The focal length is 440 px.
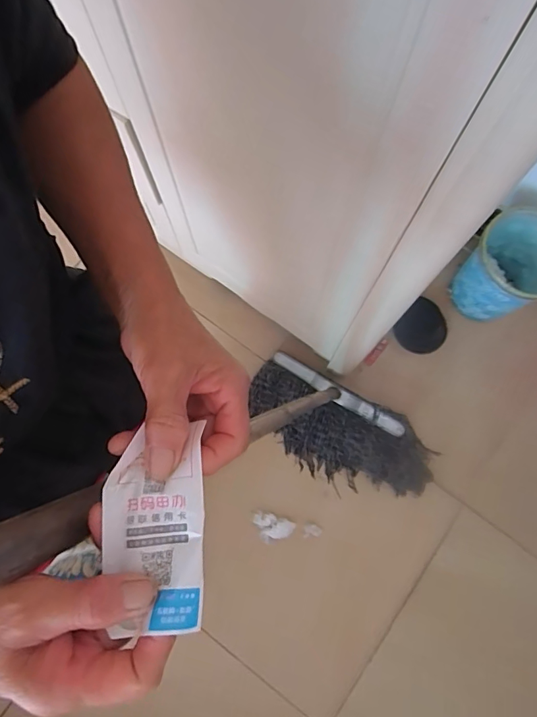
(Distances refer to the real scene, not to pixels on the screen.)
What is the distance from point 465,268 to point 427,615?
0.853m

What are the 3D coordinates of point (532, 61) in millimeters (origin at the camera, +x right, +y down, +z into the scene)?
(161, -180, 269)

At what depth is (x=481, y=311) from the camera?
1.145 meters

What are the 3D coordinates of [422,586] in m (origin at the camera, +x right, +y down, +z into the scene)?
(0.374, 0.556, 1.060)

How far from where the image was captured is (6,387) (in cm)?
24.7

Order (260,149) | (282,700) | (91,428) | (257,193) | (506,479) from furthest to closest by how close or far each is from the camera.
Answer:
(506,479)
(282,700)
(257,193)
(260,149)
(91,428)

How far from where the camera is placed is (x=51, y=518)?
0.758ft

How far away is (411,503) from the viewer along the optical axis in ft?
3.561

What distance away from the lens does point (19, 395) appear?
9.95 inches

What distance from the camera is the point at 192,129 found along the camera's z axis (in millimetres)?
619

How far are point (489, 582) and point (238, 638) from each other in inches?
24.01

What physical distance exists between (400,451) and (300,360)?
0.344 metres

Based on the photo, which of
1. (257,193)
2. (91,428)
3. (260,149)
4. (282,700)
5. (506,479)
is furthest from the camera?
(506,479)

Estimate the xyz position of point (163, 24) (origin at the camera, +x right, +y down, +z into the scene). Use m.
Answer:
(-0.117, -0.372, 0.496)

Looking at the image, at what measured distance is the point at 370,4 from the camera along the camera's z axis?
0.329 metres

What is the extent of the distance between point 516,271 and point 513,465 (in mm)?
515

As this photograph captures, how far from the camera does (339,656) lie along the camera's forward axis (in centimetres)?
96.8

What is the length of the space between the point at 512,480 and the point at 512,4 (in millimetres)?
1067

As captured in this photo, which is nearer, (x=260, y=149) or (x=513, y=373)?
(x=260, y=149)

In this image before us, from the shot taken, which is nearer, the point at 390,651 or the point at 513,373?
the point at 390,651

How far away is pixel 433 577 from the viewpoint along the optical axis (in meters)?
1.064

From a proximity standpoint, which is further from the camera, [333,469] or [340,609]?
[333,469]

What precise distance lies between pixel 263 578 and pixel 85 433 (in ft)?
2.803
